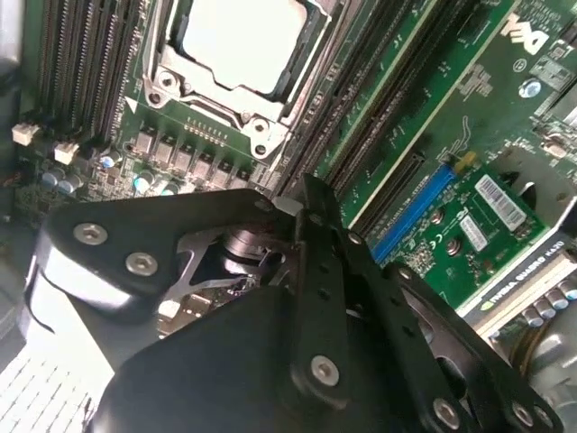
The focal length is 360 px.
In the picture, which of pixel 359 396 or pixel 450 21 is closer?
pixel 359 396

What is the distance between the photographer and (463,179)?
0.529 ft

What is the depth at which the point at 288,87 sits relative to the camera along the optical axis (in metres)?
0.159

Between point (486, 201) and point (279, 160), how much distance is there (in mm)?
95

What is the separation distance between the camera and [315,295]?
84mm

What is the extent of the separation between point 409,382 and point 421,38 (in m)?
0.133

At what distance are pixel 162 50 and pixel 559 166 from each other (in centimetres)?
19.4

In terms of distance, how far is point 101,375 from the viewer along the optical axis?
67mm

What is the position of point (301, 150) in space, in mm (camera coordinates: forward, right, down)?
(177, 7, -31)

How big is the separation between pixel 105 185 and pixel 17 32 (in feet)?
0.262

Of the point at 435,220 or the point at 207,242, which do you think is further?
the point at 435,220

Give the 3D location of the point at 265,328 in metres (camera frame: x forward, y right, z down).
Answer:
(0.077, -0.005, 0.025)

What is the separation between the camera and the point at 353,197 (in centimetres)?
18.3

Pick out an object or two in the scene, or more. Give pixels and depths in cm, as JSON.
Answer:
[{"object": "CPU socket", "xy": [238, 41], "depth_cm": 14.8}]

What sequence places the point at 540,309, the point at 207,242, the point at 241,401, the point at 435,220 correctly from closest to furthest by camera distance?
1. the point at 241,401
2. the point at 207,242
3. the point at 435,220
4. the point at 540,309

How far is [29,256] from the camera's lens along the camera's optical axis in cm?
20.4

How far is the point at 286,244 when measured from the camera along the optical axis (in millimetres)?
119

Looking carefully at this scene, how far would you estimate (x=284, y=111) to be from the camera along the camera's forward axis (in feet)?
0.543
